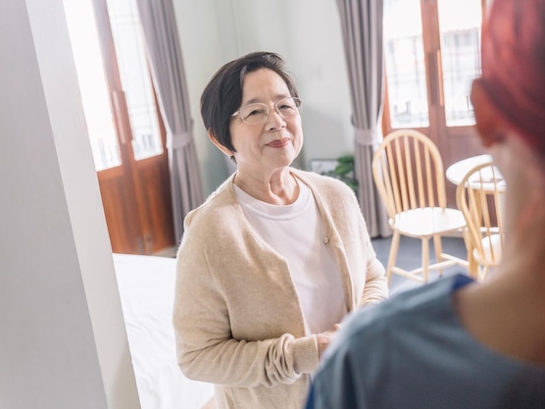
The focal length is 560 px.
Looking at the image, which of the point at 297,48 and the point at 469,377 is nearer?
the point at 469,377

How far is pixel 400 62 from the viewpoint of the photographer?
438cm

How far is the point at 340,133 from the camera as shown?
474cm

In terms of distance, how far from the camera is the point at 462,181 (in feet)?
8.41

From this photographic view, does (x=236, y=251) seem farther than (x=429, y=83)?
No

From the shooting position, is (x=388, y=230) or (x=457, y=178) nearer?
(x=457, y=178)

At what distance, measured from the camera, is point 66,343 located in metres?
1.12

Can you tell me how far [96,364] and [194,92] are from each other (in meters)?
4.01

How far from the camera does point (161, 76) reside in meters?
4.40

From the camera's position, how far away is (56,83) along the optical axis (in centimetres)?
97

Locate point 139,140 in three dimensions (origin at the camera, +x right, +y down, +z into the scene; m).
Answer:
(-1.04, -0.50, 4.45)

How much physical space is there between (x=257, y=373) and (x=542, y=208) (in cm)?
77

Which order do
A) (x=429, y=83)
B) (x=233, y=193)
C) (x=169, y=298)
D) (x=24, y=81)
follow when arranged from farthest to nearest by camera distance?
(x=429, y=83)
(x=169, y=298)
(x=233, y=193)
(x=24, y=81)

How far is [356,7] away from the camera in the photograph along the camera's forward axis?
13.8ft

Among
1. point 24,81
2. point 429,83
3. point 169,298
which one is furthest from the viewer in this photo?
point 429,83

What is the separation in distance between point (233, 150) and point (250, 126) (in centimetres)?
8

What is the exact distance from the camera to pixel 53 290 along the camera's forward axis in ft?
3.61

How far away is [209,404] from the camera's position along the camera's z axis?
5.78 feet

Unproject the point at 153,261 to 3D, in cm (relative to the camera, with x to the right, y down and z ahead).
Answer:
(-57, 27, 270)

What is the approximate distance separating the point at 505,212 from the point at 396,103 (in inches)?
169

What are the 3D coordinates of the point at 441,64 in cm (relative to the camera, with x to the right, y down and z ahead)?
(124, -103, 412)

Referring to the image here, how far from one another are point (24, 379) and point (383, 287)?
2.71 ft

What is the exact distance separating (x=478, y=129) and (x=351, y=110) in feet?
14.1
